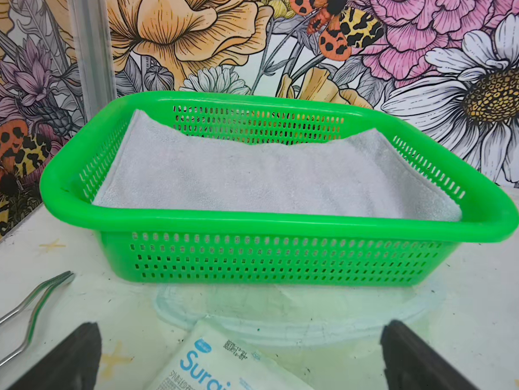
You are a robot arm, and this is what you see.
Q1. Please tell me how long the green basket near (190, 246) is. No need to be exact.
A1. 36 centimeters

